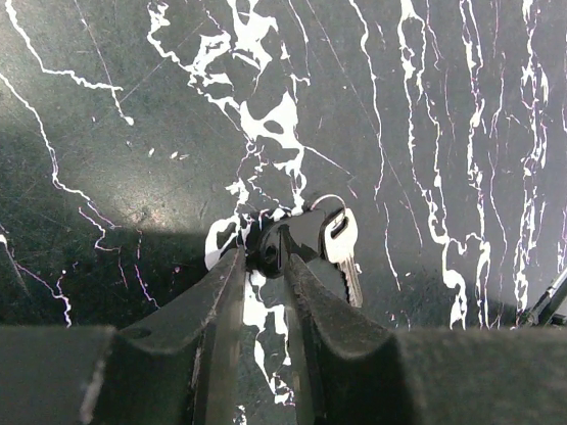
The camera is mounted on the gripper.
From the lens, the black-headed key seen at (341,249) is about 18cm away.
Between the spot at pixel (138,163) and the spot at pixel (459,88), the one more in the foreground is the spot at pixel (138,163).
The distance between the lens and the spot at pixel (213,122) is 14cm.
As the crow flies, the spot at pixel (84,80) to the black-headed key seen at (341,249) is 12cm.
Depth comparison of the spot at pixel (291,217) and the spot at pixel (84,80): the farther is the spot at pixel (291,217).
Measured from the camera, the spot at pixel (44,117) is 10cm away.
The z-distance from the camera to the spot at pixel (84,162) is 11cm.
